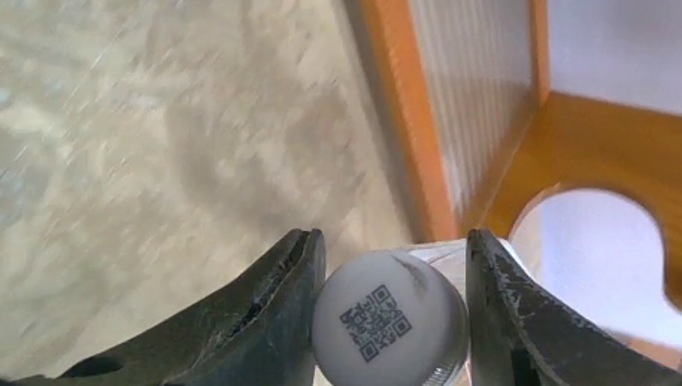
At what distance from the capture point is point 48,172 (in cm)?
17.0

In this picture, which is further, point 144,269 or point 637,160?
point 637,160

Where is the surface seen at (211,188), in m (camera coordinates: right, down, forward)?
(-0.042, -0.002, 0.221)

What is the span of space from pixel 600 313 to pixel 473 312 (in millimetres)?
742

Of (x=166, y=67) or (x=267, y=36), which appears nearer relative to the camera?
(x=166, y=67)

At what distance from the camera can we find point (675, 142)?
40.9 centimetres

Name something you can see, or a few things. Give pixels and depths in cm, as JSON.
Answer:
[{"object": "QR code", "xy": [390, 322], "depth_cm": 12.5}]

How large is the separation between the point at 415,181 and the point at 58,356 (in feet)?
0.572

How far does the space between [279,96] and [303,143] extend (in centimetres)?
2.7

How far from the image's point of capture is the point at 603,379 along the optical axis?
0.217 ft

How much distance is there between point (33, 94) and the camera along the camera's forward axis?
16.1 cm

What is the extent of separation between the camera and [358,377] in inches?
4.85

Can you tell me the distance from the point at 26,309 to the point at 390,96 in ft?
0.511

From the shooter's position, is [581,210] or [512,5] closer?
[512,5]

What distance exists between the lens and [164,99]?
0.637 ft

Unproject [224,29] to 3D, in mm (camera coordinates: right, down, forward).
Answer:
(-36, -52, 206)

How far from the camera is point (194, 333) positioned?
8.9 centimetres

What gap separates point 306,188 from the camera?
27.0cm
